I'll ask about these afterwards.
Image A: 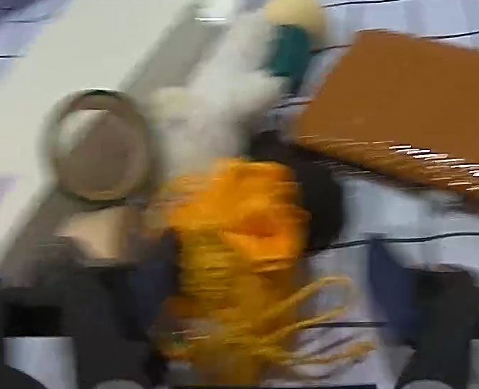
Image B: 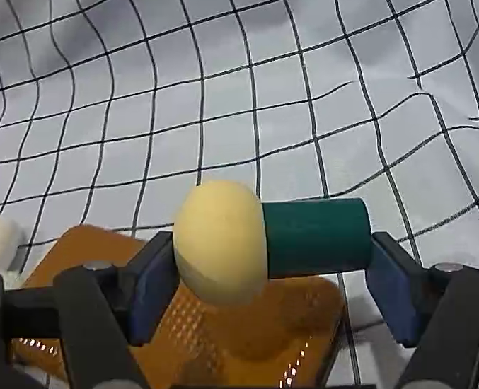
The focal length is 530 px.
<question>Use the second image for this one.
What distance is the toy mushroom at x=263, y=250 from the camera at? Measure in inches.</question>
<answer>About 5 in from the camera.</answer>
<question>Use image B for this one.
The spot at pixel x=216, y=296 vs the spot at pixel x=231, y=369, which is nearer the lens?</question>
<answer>The spot at pixel x=216, y=296 is closer to the camera.</answer>
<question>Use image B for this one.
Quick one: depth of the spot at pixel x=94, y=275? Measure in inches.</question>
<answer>Looks like 4 in.</answer>
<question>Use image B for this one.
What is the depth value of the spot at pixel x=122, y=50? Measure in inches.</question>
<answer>Roughly 15 in.</answer>
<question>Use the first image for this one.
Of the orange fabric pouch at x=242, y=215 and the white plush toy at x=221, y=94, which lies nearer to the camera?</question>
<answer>The orange fabric pouch, it seems.</answer>
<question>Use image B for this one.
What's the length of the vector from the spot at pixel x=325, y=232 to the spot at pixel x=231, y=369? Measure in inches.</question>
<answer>My estimate is 3 in.</answer>
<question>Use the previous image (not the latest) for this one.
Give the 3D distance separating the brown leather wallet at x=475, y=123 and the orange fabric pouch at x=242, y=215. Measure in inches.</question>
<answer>It comes to 4 in.</answer>
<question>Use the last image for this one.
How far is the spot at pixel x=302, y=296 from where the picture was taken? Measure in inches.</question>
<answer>Depth: 8 in.</answer>
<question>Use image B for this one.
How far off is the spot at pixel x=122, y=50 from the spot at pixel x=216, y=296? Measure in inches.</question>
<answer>The distance is about 11 in.</answer>
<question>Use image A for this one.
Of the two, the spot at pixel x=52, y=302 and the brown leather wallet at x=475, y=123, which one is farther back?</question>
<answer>The brown leather wallet at x=475, y=123 lies farther out.</answer>
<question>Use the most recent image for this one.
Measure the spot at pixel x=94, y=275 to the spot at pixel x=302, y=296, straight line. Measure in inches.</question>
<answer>Around 5 in, point to point.</answer>
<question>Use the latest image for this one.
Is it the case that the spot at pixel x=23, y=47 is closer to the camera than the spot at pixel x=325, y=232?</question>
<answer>no</answer>
